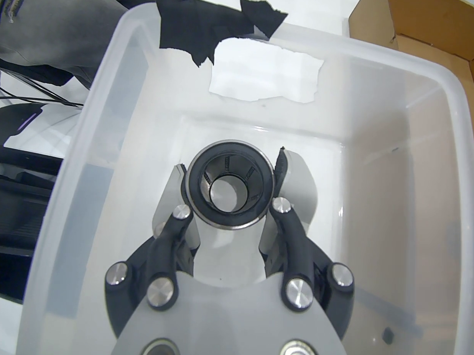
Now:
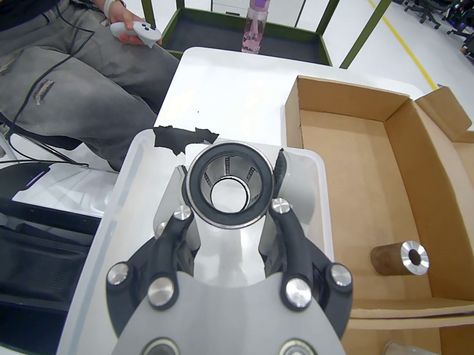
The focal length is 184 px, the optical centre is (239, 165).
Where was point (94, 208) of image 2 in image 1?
[95, 156]
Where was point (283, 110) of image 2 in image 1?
[345, 27]
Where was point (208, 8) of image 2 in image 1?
out of view
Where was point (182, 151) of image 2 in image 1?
[209, 57]
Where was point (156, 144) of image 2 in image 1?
[163, 42]
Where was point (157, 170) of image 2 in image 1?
[166, 103]
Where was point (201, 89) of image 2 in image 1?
out of view
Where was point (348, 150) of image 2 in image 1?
hidden
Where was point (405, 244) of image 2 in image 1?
out of view
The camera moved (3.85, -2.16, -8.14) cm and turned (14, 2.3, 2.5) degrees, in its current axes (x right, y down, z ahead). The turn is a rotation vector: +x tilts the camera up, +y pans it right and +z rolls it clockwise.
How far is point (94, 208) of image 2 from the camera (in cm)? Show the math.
In image 1: (95, 156)
Lens distortion: too large to triangulate
Estimated depth ≈ 45.6 cm
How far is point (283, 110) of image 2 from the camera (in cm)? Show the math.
In image 1: (345, 27)
Lens distortion: too large to triangulate
Estimated depth ≈ 35.7 cm
